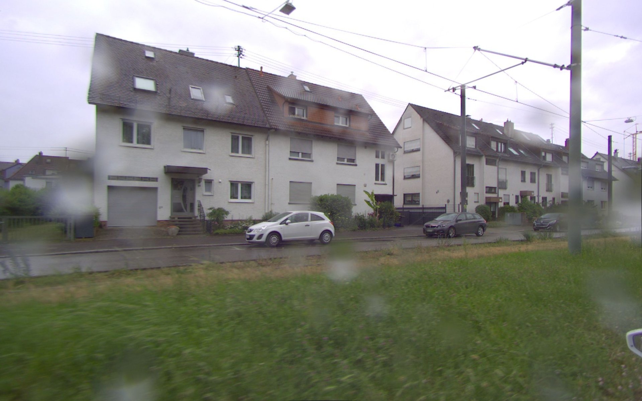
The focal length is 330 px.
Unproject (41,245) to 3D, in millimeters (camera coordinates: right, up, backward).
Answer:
(-10095, -1478, -11800)

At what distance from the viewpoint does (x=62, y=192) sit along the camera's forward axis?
1561 cm

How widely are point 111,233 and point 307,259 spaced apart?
11.2m

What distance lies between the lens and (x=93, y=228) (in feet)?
49.7

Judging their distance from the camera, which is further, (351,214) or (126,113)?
(351,214)

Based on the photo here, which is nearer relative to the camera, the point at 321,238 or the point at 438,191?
the point at 321,238

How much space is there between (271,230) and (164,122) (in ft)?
32.5

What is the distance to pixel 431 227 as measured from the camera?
759 inches

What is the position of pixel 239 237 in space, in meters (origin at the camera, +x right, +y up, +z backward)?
(-3.97, -1.57, -15.50)

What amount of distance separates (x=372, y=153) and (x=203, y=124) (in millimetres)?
12972

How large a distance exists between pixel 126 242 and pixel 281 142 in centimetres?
1167

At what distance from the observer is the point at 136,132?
1806 centimetres

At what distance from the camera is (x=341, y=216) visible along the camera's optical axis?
21.6 m

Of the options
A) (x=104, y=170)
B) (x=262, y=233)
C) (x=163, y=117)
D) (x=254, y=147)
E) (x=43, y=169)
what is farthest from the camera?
(x=43, y=169)

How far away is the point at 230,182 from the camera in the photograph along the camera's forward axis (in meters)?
20.8

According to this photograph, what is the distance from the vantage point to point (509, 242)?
45.1 feet

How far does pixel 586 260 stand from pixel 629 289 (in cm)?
278

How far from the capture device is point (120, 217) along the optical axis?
17608 millimetres

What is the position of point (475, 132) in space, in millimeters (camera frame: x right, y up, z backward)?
(16811, 7502, -36316)

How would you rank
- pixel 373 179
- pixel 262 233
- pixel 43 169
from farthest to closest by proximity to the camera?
pixel 43 169
pixel 373 179
pixel 262 233

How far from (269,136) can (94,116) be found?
944 centimetres

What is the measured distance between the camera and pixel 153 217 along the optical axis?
60.5 ft

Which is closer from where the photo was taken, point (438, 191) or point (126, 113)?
point (126, 113)
